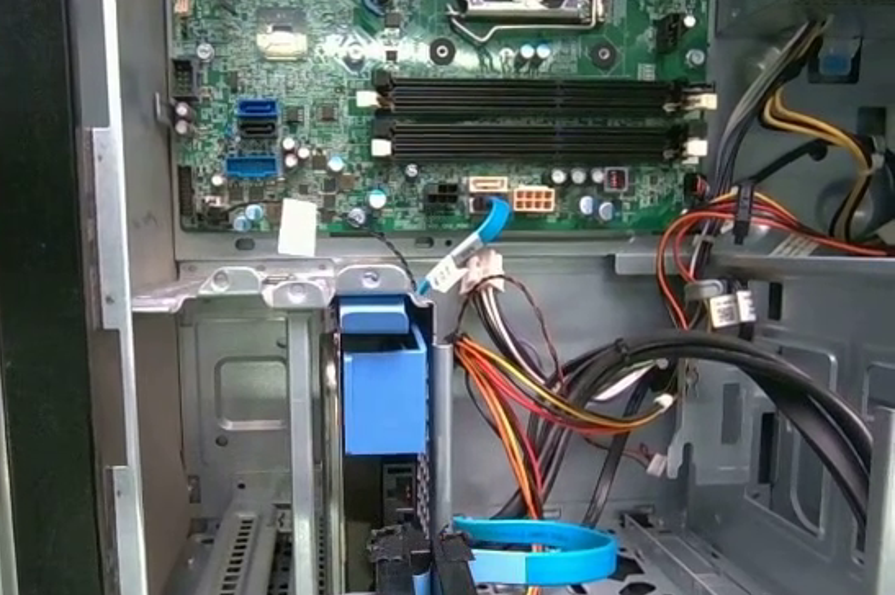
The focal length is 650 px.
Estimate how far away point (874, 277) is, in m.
0.21
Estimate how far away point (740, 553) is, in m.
0.29
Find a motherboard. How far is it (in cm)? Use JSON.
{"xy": [395, 71], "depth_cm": 29.4}
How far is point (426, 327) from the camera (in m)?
0.17
